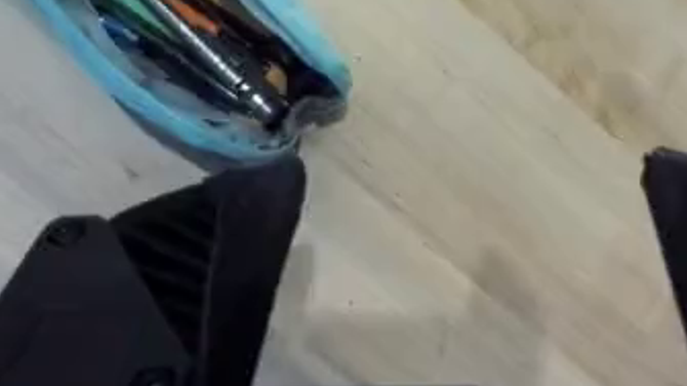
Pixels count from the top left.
Between the pens at pixel (169, 3) and the point at (372, 384), the distance is 240 mm.
From the lens, the point at (571, 163) is about 481 mm away.
The straight-line distance between the point at (534, 317) and the point at (259, 118) is 210 mm.
